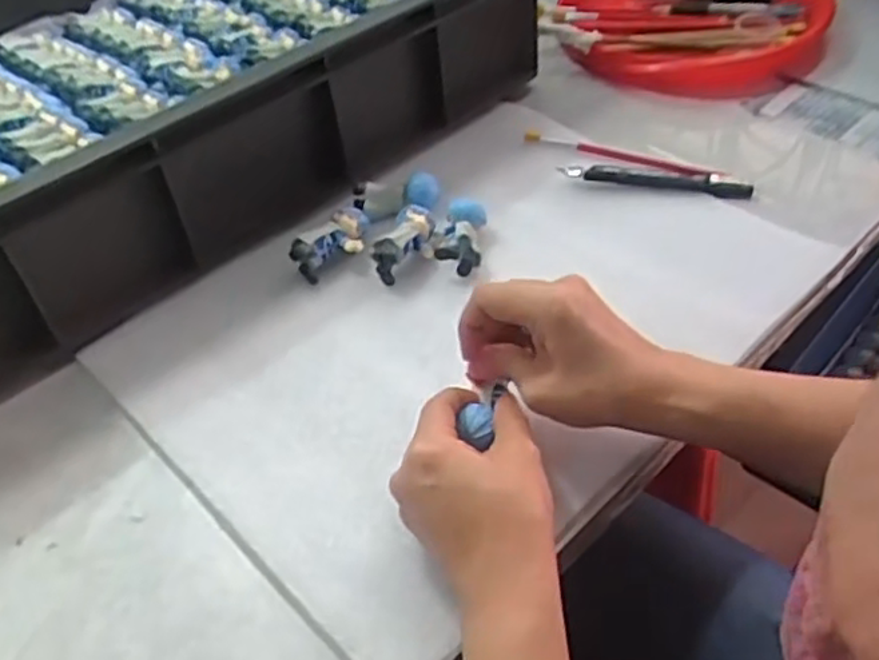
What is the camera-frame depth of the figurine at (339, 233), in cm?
58.9
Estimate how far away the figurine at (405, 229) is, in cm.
58.3
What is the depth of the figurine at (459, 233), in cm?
57.6
